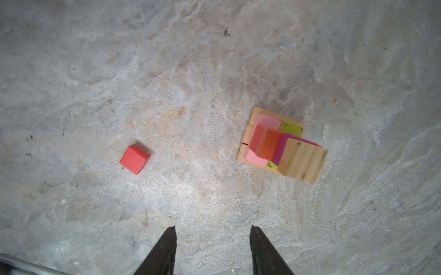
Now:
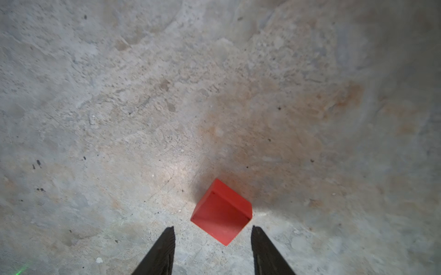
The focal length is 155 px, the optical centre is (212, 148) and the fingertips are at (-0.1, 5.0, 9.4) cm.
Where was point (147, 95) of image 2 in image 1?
[101, 104]
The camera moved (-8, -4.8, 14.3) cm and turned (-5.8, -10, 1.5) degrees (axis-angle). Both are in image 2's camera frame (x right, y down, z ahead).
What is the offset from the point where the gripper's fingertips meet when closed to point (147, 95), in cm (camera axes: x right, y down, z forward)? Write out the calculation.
Match in image 1: (101, 104)
Lens distortion: small, but non-square pixels can throw off triangulation
Depth ≈ 10.2 cm
Right of the camera ≈ -4.3 cm
Down from the camera ≈ -3.3 cm
From the fingertips = (right, down, depth) - fingertips = (-4.3, -3.3, 10.2) - (-0.1, 5.0, 9.4) = (-4.2, -8.3, 0.8) cm
Between the fingers? no
